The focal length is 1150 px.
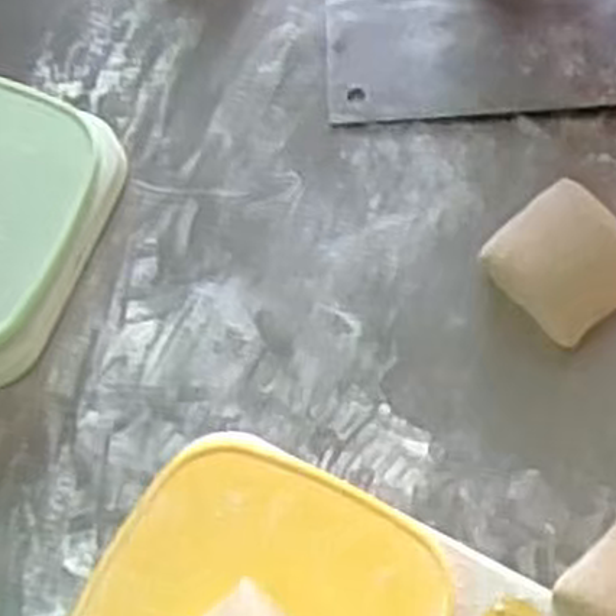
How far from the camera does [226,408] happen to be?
21.25 inches

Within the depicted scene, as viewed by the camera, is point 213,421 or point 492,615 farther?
point 213,421

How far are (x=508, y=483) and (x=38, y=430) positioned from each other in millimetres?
219

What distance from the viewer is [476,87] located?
58.7 centimetres

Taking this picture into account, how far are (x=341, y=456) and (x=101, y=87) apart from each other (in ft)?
0.797

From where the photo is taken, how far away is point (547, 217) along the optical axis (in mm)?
518

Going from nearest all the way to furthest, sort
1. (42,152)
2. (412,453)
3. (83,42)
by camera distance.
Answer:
(412,453)
(42,152)
(83,42)

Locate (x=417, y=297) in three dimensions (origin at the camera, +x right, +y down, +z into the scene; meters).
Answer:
(0.053, -0.005, 0.550)

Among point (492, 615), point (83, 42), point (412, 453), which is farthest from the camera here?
point (83, 42)

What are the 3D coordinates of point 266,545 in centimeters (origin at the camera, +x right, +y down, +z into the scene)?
(-1.7, 9.9, 48.4)

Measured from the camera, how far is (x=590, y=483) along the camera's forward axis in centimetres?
50.8

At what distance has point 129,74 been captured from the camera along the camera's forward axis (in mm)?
621

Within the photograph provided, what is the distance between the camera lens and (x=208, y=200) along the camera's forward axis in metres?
0.586

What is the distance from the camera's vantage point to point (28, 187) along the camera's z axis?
0.570 meters

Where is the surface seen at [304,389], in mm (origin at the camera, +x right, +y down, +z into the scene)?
(-1, 38, 540)

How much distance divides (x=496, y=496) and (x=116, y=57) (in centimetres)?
31.1

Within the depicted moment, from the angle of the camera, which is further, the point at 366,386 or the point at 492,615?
the point at 366,386

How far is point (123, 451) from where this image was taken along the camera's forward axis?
53.7 cm

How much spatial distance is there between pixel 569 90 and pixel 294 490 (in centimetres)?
25.2

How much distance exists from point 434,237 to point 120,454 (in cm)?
18.1

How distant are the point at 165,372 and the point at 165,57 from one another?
181 mm

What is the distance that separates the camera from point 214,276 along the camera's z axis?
1.863 feet

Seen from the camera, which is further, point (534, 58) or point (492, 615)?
point (534, 58)
